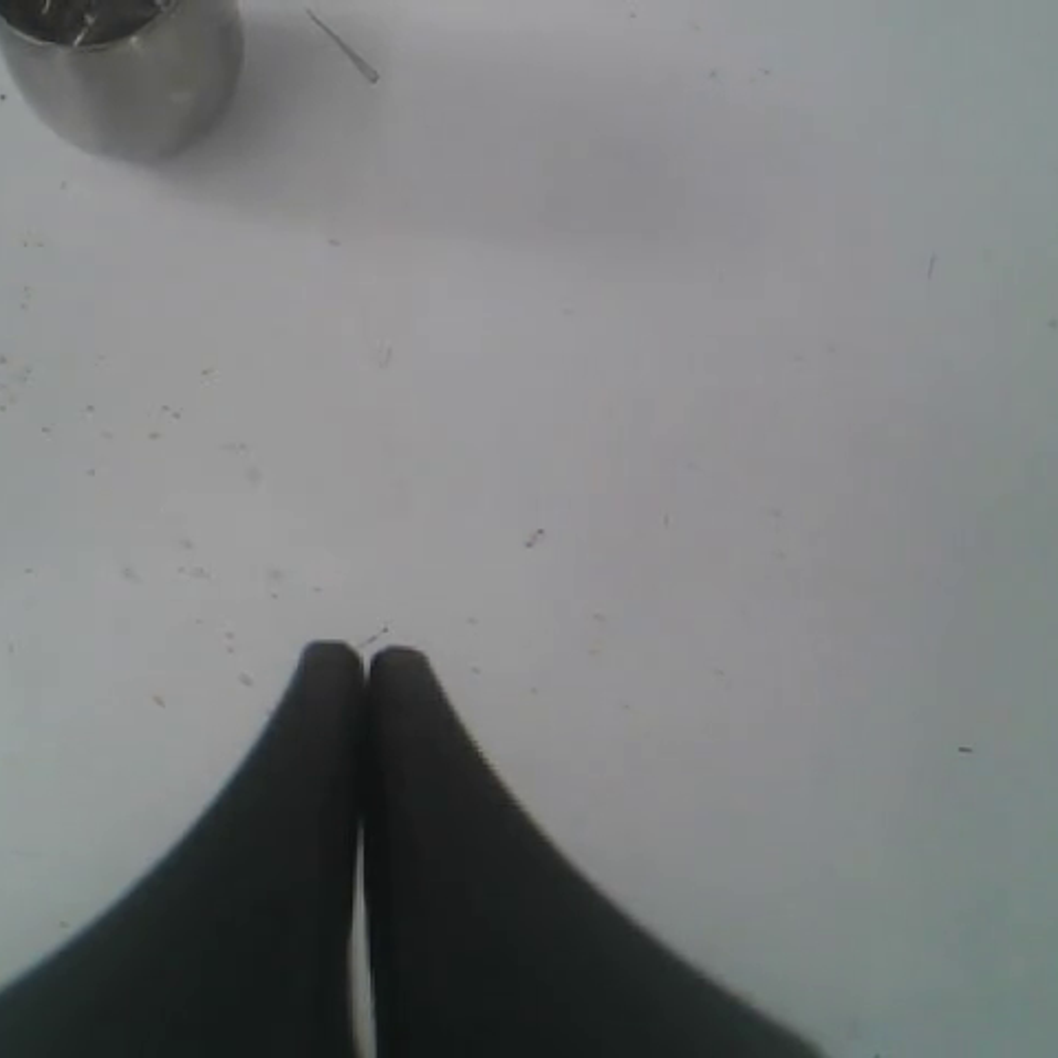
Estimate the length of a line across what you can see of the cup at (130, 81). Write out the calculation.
Actual span ≈ 7.5 cm
Edges: (14, 81), (236, 81)
Span in pixels = 236 − 14 = 222 px
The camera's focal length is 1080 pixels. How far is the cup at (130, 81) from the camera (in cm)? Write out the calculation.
Distance = focal length × actual span ÷ span in pixels = 1080 × 7.5 ÷ 222 = 36.5 cm
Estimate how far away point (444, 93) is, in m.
0.407
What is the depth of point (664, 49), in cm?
40.6
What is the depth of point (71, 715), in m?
0.362
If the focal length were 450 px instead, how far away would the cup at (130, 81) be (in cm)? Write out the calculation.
Distance = focal length × actual span ÷ span in pixels = 450 × 7.5 ÷ 222 = 15.2 cm
